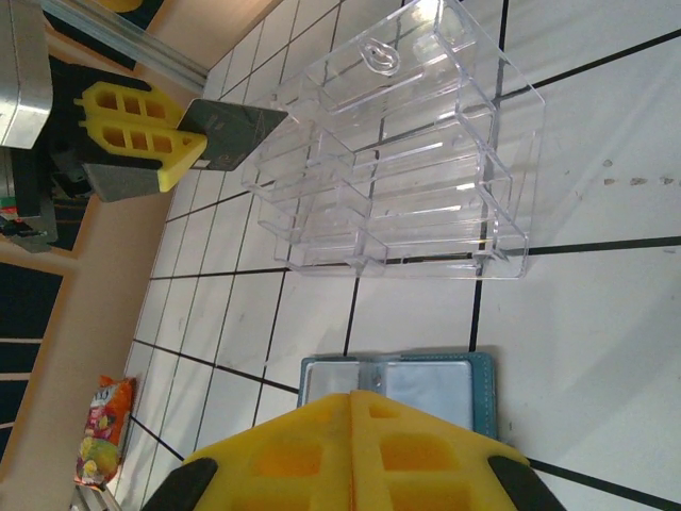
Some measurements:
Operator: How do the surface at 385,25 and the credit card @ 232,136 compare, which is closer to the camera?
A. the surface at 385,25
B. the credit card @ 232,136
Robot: B
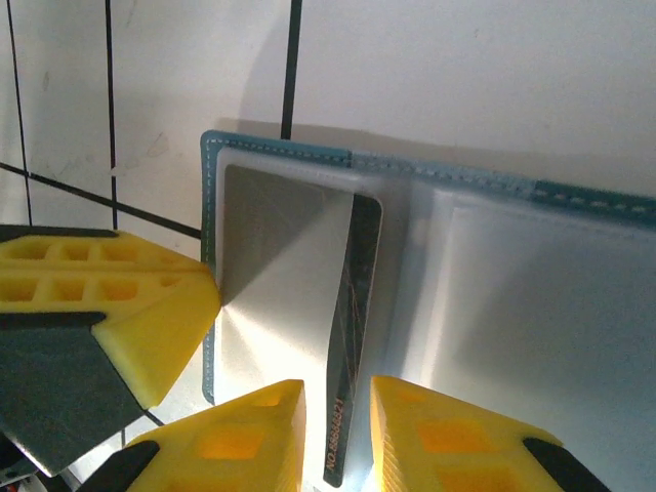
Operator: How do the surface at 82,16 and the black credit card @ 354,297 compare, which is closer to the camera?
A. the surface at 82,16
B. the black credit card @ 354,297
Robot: B
